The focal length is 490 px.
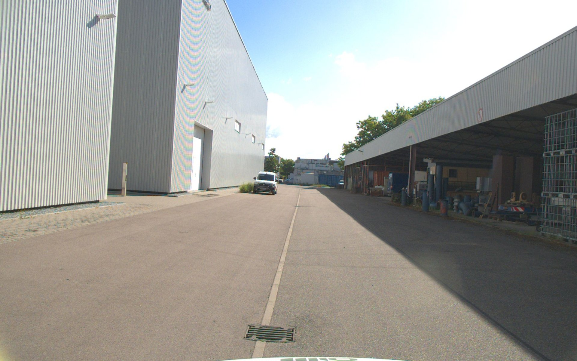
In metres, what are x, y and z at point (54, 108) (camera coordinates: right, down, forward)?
(-6.67, -1.83, 13.55)

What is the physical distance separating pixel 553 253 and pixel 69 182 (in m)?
13.3

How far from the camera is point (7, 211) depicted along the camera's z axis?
11.6 m

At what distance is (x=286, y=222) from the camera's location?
16946 millimetres

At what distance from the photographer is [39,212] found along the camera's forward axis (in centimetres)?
1289

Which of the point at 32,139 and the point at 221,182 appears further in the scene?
the point at 221,182

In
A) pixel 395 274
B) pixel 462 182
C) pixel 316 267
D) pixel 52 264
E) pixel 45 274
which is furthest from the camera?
pixel 462 182

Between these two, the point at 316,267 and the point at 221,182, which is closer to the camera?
the point at 316,267

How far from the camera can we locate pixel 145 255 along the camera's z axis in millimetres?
8504

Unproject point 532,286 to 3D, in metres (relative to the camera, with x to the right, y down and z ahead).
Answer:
(3.61, 1.57, 7.32)

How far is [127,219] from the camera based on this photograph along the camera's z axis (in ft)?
44.6

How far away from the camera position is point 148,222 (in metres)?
13.5

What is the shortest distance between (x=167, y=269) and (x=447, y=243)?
7.64 meters

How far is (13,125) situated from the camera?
11663 mm

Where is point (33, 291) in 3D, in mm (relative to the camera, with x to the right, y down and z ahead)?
(-3042, 1269, 5675)

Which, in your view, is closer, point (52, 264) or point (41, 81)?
point (52, 264)

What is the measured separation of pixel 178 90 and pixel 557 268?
845 inches

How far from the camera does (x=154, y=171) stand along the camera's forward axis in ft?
85.7

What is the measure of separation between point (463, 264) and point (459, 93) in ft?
52.3

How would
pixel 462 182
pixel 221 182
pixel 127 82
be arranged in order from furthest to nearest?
1. pixel 221 182
2. pixel 462 182
3. pixel 127 82

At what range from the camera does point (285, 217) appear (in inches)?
746

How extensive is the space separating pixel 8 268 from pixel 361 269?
541cm

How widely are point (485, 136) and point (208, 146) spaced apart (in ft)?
68.6
